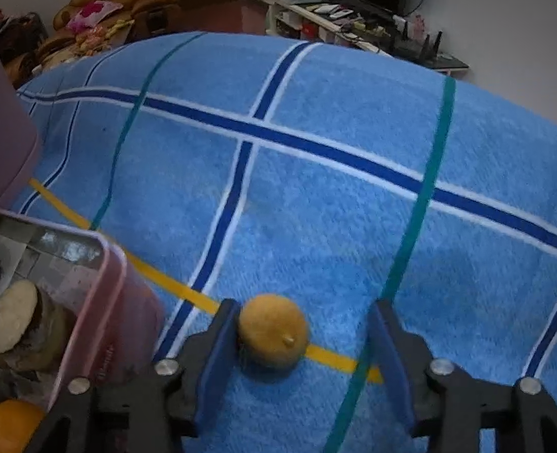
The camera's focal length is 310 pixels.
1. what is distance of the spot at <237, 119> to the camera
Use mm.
136 mm.
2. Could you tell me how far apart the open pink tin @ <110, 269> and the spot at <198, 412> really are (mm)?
53 mm.
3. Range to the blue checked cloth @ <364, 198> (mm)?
117 mm.
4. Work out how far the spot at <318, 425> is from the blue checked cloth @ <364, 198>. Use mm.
89 mm.
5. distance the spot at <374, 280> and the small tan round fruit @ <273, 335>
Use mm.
44 mm.
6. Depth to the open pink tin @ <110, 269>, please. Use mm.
91 mm.
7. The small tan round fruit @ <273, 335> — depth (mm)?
104 mm.
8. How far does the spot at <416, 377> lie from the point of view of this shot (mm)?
70 mm.
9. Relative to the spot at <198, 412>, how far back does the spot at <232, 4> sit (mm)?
3174 mm.
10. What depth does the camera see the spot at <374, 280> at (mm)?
115 mm.
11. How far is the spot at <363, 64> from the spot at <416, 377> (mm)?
128 mm.
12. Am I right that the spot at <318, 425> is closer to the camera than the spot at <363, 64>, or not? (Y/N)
Y.
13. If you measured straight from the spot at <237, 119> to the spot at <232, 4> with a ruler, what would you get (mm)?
4222 mm.
